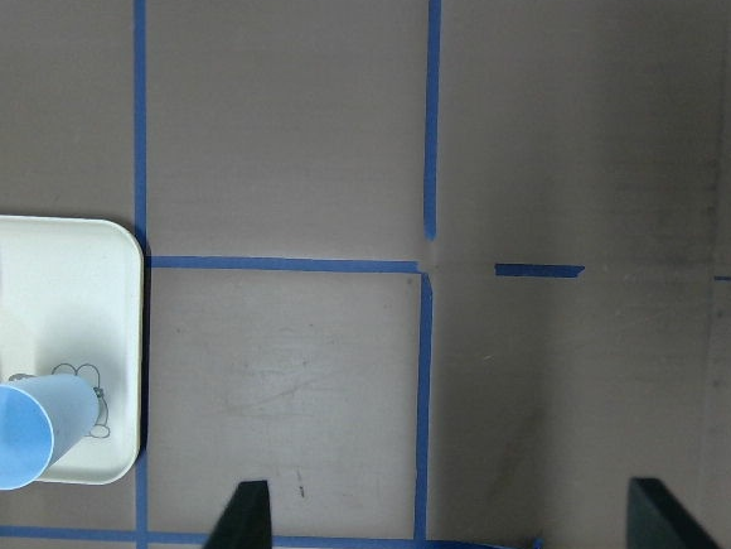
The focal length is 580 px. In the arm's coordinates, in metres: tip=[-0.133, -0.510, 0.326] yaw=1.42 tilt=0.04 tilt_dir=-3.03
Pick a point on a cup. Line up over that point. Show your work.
Cup: at (48, 412)
Where the gripper would land: (426, 319)
Error right in the image ~ -0.270 m
Error up in the image ~ -0.052 m
Image right, in the arm's axes = (cos(yaw), sin(yaw)) = (cos(1.42), sin(1.42)) = (0.150, 0.989)
Image up, in the arm's axes = (-sin(yaw), cos(yaw)) = (-0.989, 0.150)
Move = error right * image right + error up * image up = -0.270 * (0.150, 0.989) + (-0.052) * (-0.989, 0.150) = (0.011, -0.275) m
New position = tip + move = (-0.133, -0.510) + (0.011, -0.275) = (-0.122, -0.785) m
Distance to move = sqrt(0.011**2 + (-0.275)**2) = 0.275 m
Lined up before the move (within 0.02 m)? 0.275 >= 0.02, so no
